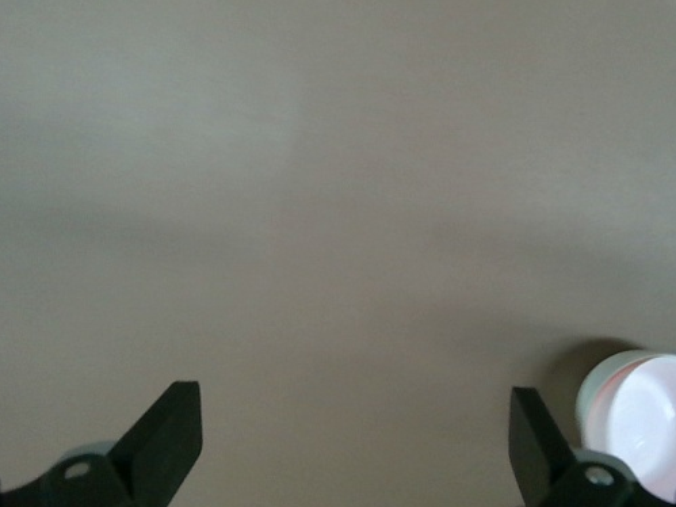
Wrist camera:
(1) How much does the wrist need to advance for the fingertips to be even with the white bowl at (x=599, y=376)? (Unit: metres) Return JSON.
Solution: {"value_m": 0.27}
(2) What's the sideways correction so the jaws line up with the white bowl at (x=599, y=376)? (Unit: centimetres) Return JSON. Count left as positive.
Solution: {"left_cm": -19}
